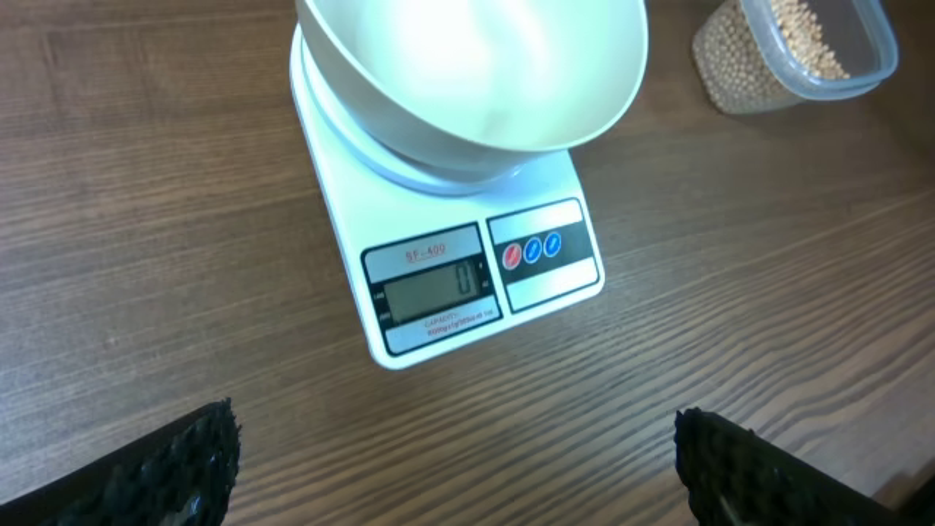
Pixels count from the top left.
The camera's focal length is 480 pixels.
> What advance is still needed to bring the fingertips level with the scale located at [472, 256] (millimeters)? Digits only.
162
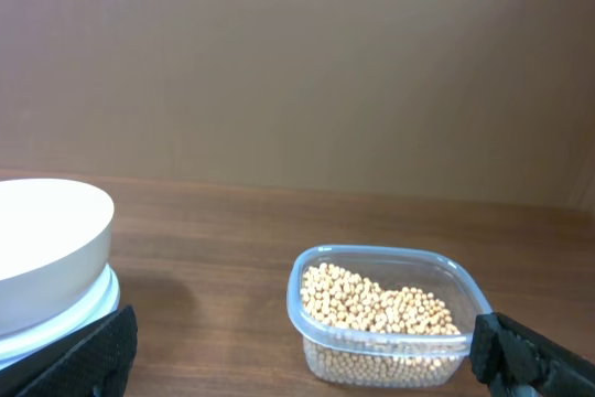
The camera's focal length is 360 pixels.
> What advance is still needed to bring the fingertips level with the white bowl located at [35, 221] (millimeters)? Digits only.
234
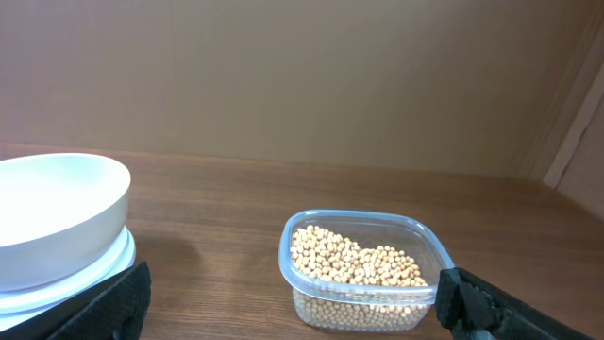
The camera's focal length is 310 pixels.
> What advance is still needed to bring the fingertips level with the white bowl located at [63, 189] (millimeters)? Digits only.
234
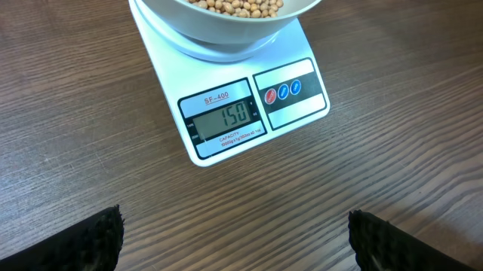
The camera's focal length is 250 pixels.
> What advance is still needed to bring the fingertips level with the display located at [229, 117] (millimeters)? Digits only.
133
